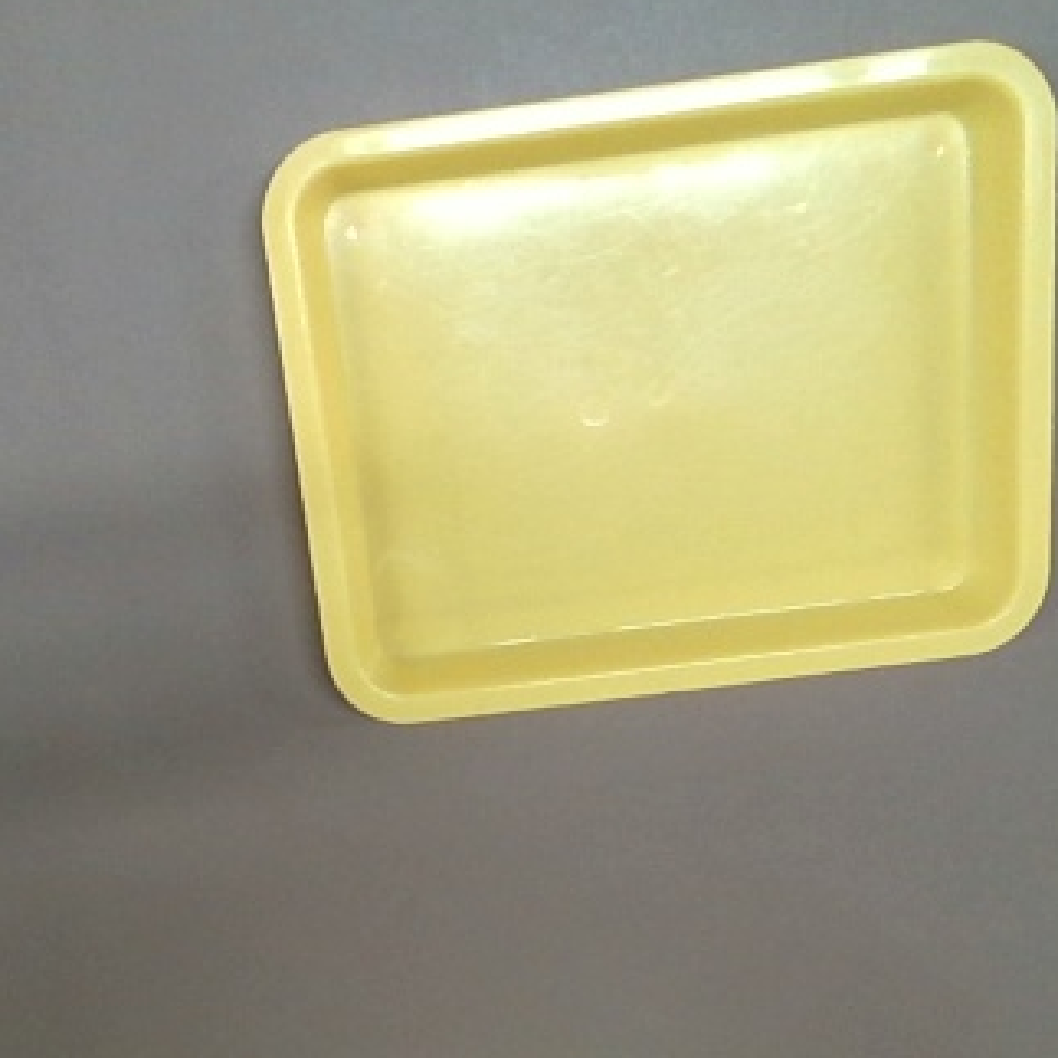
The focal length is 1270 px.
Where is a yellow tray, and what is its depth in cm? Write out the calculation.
Position in the image: (673, 381)
Endpoints: (291, 443), (1057, 336)
Span in the image = sqrt((1057 - 291)**2 + (443 - 336)**2) = 773 px
Actual span ~ 33.5 cm
Distance = focal length * actual span / span in the image = 1270 * 33.5 / 773 = 55.0 cm
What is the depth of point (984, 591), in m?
0.59
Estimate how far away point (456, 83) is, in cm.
54.3
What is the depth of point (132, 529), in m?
0.60
